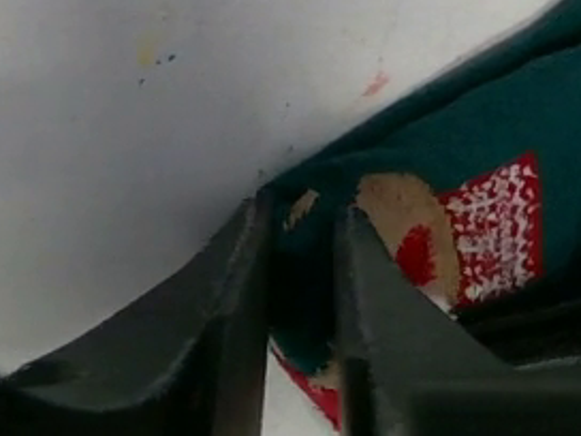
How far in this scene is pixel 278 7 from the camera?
138 millimetres

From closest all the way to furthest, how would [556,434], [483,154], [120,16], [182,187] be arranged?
[556,434]
[120,16]
[182,187]
[483,154]

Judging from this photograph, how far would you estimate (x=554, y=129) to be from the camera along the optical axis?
6.98 inches

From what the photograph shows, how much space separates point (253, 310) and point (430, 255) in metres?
0.068

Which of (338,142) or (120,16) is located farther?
(338,142)

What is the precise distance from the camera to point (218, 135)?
0.146 meters

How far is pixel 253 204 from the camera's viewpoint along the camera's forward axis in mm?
144

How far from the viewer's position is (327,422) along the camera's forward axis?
20.9 centimetres

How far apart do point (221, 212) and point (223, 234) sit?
0.030 meters

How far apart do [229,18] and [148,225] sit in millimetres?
40

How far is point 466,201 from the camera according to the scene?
6.78 inches

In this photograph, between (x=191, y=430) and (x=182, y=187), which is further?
(x=182, y=187)

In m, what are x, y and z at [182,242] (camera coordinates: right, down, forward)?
(-0.020, 0.004, 0.156)

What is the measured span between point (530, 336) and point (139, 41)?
0.352 feet

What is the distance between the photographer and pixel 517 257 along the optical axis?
188mm

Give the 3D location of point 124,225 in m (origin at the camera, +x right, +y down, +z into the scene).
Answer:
(-0.028, 0.001, 0.147)

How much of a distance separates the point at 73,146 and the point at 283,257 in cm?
4.3

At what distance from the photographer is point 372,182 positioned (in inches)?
6.32

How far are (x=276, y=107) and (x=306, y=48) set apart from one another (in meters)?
0.012

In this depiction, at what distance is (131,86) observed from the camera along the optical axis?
0.133 meters

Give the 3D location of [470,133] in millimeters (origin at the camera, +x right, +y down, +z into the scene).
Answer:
(37, -17, 168)

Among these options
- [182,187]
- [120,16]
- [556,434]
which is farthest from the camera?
[182,187]

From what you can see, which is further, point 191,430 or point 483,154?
point 483,154
